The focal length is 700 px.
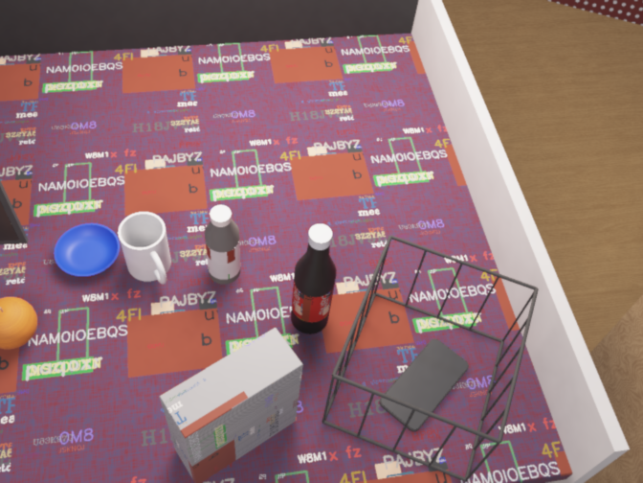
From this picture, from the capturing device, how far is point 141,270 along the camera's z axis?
1095 millimetres

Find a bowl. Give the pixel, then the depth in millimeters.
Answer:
(86,249), 1141 millimeters

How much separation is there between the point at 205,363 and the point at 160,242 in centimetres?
19.5

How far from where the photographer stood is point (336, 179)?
50.03 inches

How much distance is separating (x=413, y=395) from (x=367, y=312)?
0.151 meters

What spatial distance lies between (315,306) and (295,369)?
0.601ft

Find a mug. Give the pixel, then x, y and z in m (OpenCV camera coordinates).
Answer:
(144,236), at (-0.287, -0.009, 1.132)

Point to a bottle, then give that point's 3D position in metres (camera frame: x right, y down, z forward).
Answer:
[222, 246], at (-0.148, 0.008, 1.039)

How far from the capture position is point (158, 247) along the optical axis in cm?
106.3

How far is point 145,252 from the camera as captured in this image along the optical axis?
105.4 cm

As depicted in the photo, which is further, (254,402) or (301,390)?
(301,390)

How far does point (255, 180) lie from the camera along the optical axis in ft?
4.118

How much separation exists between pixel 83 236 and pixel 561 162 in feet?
5.857

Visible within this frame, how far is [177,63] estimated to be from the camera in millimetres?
1411

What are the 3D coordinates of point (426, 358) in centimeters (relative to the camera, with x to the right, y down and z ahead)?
(16.0, 18.0, 107.2)

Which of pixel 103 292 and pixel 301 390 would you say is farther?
pixel 103 292

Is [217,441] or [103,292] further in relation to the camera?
[103,292]

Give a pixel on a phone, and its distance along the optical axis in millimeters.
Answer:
[425, 383], 1049 millimeters

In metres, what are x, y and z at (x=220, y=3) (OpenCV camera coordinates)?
(-0.199, -0.468, 1.373)

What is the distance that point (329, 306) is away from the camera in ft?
3.438

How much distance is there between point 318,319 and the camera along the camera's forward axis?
105.4cm
